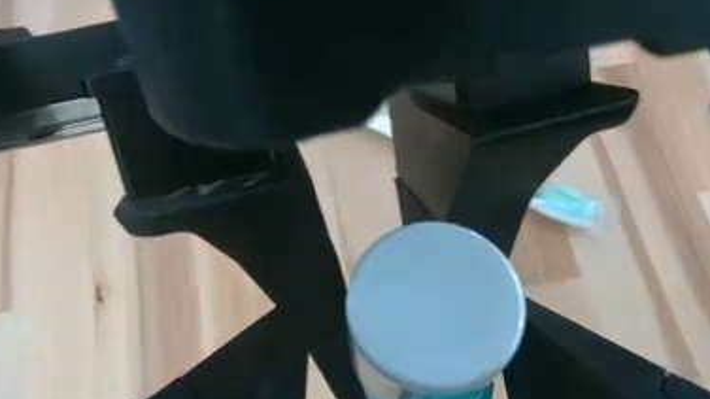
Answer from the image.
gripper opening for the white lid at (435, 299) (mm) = 22
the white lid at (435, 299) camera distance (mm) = 79
